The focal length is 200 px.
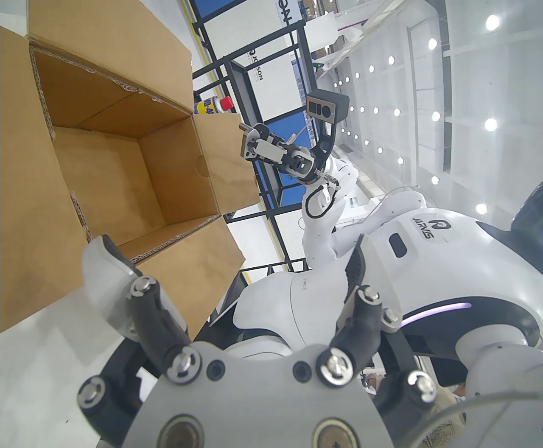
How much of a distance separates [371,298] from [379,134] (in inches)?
259.74

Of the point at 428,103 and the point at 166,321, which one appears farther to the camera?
the point at 428,103

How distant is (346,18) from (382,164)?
346.4cm

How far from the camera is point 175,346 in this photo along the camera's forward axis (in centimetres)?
6.8

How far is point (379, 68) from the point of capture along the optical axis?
4.599 meters

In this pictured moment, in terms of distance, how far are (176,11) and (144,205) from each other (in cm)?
292.7

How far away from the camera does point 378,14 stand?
3.487 metres

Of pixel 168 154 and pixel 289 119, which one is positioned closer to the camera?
pixel 168 154

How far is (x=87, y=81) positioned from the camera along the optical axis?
23.1 cm

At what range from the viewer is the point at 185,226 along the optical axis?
0.414 meters

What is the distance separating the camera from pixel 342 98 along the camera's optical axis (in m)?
0.293

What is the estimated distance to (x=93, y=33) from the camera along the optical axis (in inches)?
7.88

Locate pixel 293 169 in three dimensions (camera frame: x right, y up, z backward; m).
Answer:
(0.059, 0.100, -0.351)

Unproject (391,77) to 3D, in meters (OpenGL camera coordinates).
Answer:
(2.999, 3.424, -4.371)

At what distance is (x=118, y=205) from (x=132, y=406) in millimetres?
408

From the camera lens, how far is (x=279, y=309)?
0.510 metres

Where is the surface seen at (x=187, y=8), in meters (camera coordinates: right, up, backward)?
(-0.870, 2.637, -2.239)

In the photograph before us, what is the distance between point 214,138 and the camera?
0.465m

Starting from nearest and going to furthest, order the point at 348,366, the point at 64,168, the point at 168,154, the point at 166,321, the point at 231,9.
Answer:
the point at 348,366 < the point at 166,321 < the point at 64,168 < the point at 168,154 < the point at 231,9

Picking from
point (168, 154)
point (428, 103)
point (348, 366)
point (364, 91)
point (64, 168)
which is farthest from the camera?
point (364, 91)

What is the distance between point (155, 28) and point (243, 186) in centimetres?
34.3

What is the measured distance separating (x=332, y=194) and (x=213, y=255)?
0.280 m

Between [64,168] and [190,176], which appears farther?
[190,176]
